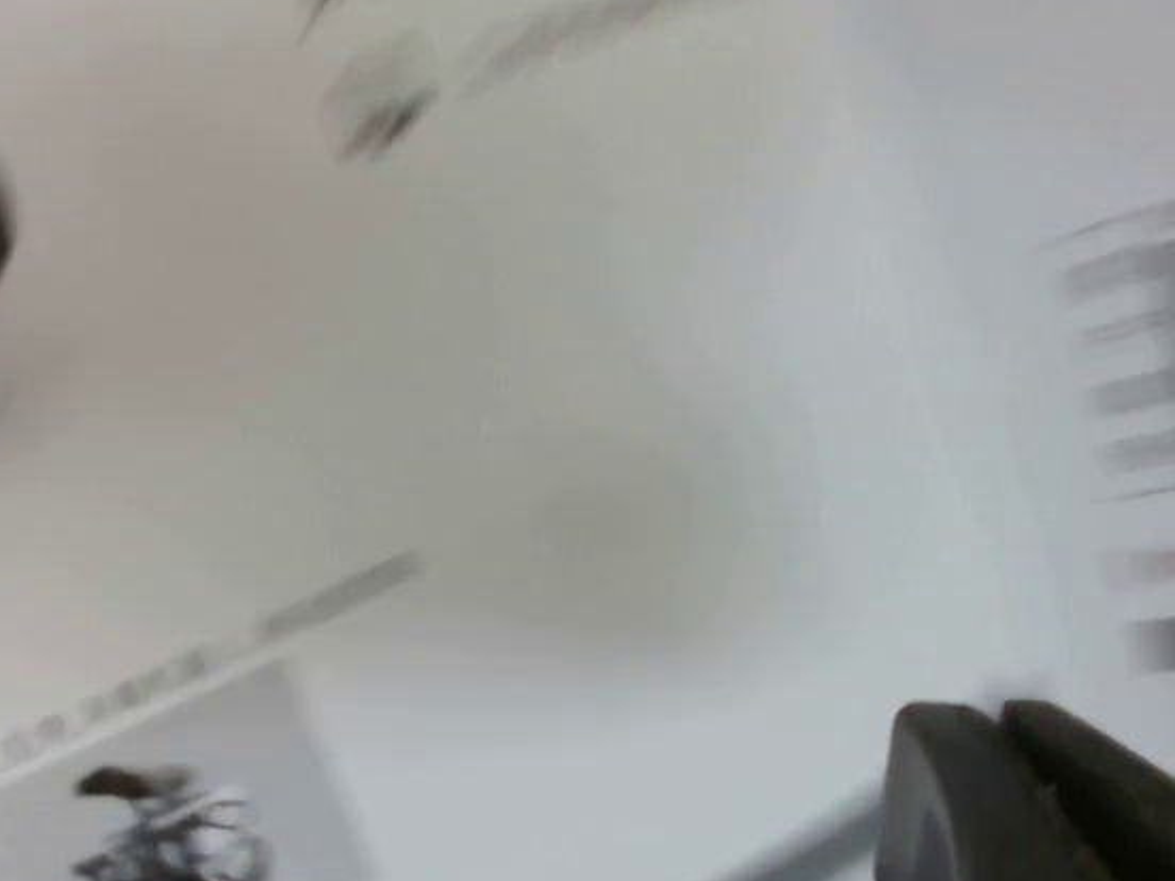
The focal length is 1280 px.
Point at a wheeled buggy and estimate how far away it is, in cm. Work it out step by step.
Location: (167, 862)
Endpoints: (81, 860), (269, 860)
Apparent span = 269 − 81 = 188 px
Actual span ≈ 2.2 cm
Distance = focal length × actual span / apparent span = 1280 × 2.2 / 188 = 15.0 cm
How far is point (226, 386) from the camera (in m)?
0.157
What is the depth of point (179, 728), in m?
0.155
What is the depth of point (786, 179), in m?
0.188
